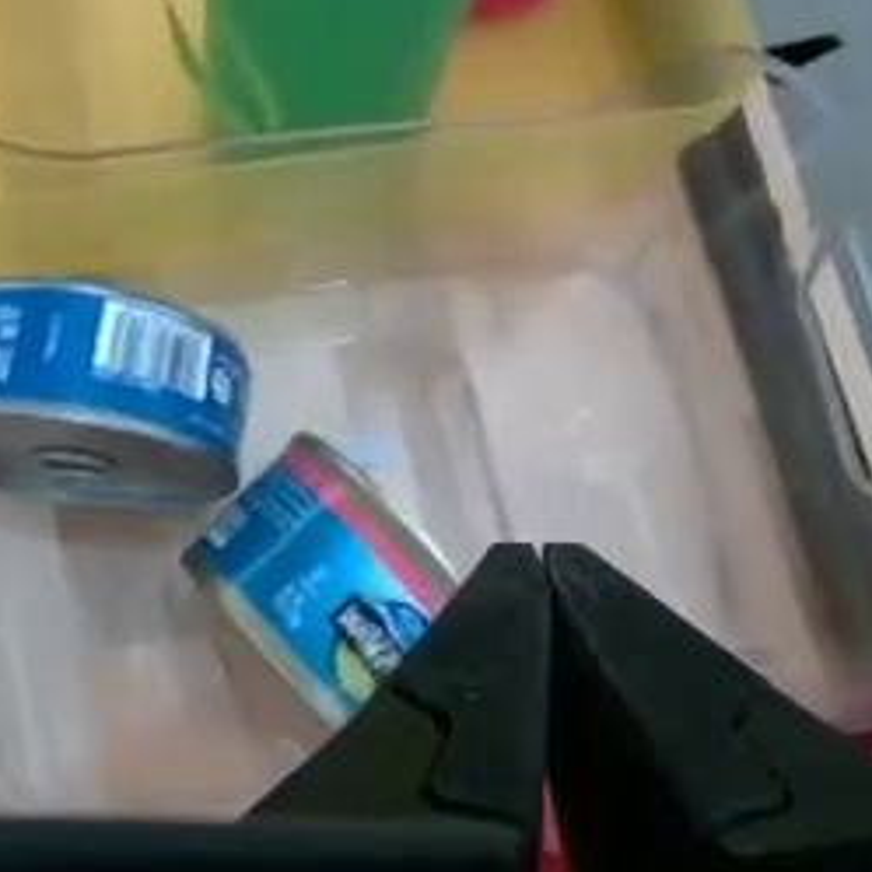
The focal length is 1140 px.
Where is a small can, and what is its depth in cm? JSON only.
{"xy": [327, 576], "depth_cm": 25.4}
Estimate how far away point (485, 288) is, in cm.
37.6
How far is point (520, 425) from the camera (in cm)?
36.5
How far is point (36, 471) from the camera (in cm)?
29.4
